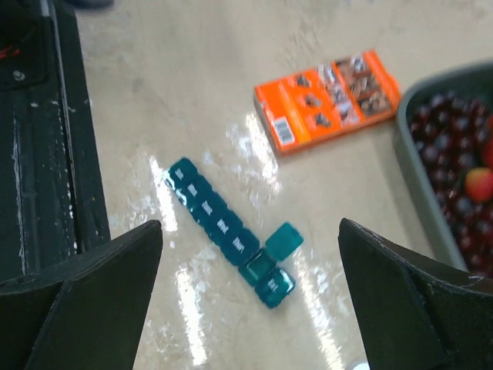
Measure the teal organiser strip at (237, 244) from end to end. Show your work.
True span: about 19.9 cm
Edges: (170, 167), (284, 298)
Span in the image = sqrt((284 - 170)^2 + (298 - 167)^2) = 174 px
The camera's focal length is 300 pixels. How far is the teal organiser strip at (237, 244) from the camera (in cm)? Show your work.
Depth = focal length * true span / span in the image = 300 * 19.9 / 174 = 34.3 cm
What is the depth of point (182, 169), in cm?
36.6
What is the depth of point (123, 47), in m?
0.457
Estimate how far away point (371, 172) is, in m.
0.380
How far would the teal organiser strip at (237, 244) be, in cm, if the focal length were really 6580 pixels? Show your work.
Depth = focal length * true span / span in the image = 6580 * 19.9 / 174 = 752.5 cm
